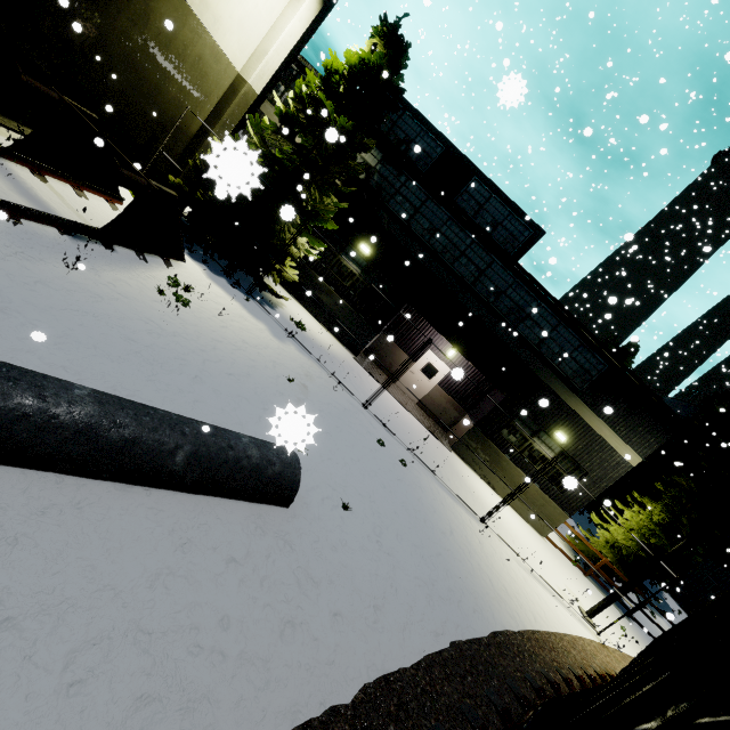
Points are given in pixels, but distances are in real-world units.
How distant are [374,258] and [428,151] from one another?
682cm

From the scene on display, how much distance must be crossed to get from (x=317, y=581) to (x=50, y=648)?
9.42ft

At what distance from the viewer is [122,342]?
557 centimetres

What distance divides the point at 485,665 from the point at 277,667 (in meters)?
4.19

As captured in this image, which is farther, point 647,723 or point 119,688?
point 119,688

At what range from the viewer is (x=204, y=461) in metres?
4.38

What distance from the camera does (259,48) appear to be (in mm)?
12328

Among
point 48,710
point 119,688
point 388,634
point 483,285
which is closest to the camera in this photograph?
point 48,710

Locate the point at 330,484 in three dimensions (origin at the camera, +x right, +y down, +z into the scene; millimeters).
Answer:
(-652, 2235, 6844)

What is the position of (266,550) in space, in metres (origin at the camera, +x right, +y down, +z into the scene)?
(-1.23, 2.31, 4.55)

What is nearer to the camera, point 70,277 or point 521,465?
point 70,277

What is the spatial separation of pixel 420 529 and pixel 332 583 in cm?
370

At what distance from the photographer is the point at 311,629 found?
4.16 meters

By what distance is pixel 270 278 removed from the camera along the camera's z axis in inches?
651

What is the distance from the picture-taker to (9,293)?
4.68m

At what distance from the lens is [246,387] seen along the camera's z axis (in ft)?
24.1

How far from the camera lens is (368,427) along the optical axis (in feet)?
35.8

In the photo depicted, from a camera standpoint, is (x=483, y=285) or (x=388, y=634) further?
(x=483, y=285)

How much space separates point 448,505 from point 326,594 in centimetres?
685

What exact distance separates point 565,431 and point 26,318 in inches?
697

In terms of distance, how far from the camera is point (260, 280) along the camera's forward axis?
11953 millimetres

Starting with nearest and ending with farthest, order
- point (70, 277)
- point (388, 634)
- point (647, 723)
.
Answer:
point (647, 723)
point (388, 634)
point (70, 277)

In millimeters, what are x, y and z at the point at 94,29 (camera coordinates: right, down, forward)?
(-6407, -7945, 8633)
